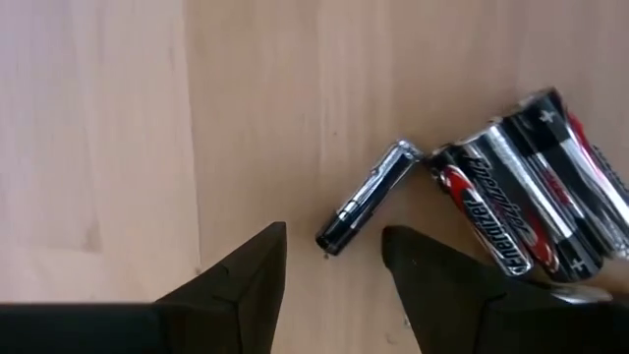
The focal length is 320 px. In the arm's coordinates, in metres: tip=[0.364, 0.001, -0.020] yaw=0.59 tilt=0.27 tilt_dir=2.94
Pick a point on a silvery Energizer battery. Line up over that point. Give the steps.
Silvery Energizer battery: at (498, 240)
Spot straight below the gripper: (346, 235)
Error right in the image ≈ 0.040 m
Error up in the image ≈ 0.008 m
Image right, in the arm's axes = (cos(yaw), sin(yaw)) = (cos(0.59), sin(0.59)) = (0.831, 0.556)
Image up, in the arm's axes = (-sin(yaw), cos(yaw)) = (-0.556, 0.831)
Move = error right · image right + error up · image up = 0.040 · (0.831, 0.556) + 0.008 · (-0.556, 0.831) = (0.029, 0.029) m
New position = tip + move = (0.364, 0.001) + (0.029, 0.029) = (0.393, 0.030) m
Length of the move = √(0.029² + 0.029²) = 0.041 m
Lined up already (within 0.02 m)? 0.041 ≥ 0.02, so no
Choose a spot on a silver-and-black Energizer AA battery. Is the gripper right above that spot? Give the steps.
Silver-and-black Energizer AA battery: at (582, 178)
Spot straight below the gripper: (346, 235)
Error right in the image ≈ 0.057 m
Error up in the image ≈ 0.024 m
Image right, in the arm's axes = (cos(yaw), sin(yaw)) = (cos(0.59), sin(0.59)) = (0.831, 0.556)
Image up, in the arm's axes = (-sin(yaw), cos(yaw)) = (-0.556, 0.831)
Move = error right · image right + error up · image up = 0.057 · (0.831, 0.556) + 0.024 · (-0.556, 0.831) = (0.034, 0.052) m
New position = tip + move = (0.364, 0.001) + (0.034, 0.052) = (0.398, 0.053) m
Length of the move = √(0.034² + 0.052²) = 0.062 m
Lined up (within 0.02 m)? 0.062 ≥ 0.02, so no
